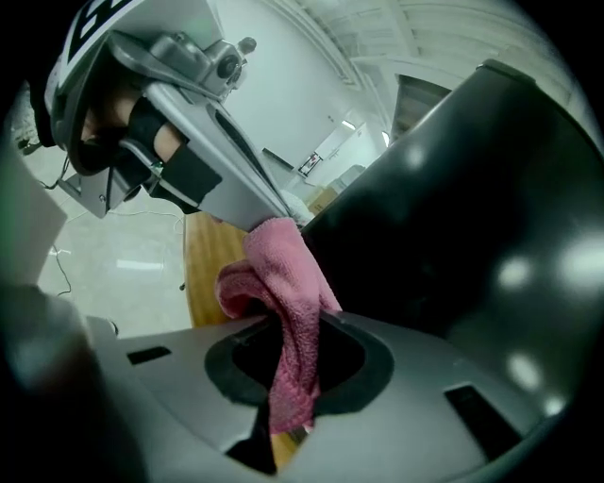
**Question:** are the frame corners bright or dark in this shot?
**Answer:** dark, fisheye vignetting

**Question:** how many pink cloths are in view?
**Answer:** just one

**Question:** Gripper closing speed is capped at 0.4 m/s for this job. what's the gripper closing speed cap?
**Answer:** 0.4 m/s

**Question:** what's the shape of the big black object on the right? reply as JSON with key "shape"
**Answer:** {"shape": "cylindrical"}

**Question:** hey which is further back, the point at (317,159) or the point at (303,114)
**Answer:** That's the point at (317,159).

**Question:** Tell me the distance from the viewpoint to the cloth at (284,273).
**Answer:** It's about 0.3 ft away.

